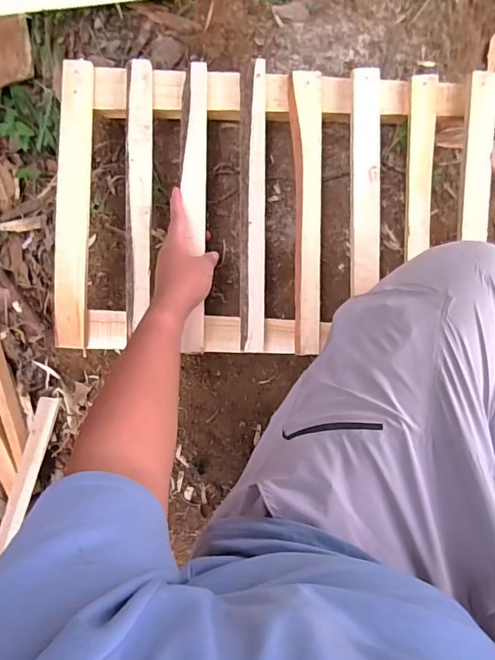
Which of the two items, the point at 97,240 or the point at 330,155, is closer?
the point at 330,155

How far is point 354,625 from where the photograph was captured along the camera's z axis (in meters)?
0.26

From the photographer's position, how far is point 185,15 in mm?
714

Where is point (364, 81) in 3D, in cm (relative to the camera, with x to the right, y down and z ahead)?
(16.4, -33.8, 65.9)

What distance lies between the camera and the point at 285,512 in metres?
0.41

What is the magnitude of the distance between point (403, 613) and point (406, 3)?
0.82m

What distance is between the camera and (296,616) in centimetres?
23.9

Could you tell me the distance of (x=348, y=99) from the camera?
26.77 inches

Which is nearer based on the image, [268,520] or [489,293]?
[268,520]

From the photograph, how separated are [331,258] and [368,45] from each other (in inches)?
12.51

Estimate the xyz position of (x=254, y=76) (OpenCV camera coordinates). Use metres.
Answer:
(0.011, -0.348, 0.669)

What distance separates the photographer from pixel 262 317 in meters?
0.63

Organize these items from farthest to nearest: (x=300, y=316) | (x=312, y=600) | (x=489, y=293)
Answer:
(x=300, y=316) → (x=489, y=293) → (x=312, y=600)

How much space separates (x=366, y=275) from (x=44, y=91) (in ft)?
2.00

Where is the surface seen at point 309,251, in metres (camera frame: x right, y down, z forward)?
(0.091, -0.108, 0.652)

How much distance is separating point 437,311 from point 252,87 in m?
0.42

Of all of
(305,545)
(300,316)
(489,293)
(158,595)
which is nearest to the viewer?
(158,595)

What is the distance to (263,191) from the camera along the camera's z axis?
25.65 inches

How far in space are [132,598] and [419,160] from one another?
65.7 cm

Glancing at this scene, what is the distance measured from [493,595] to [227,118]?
0.68m

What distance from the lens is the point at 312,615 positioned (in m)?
0.24

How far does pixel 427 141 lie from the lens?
2.169ft

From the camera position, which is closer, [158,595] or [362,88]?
[158,595]
